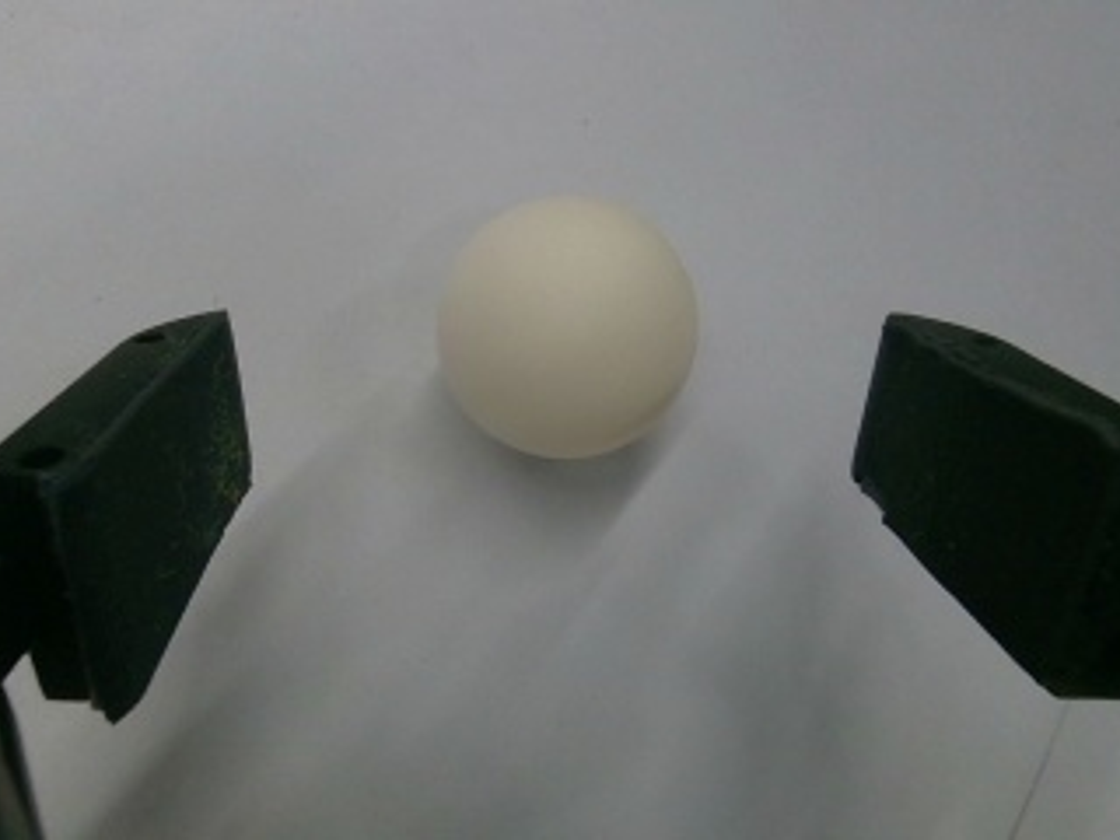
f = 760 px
Prompt: Tell me the width of the white ball at (568, 323) in the real world. Tell me briefly.
Response: Roughly 3.7 centimetres.

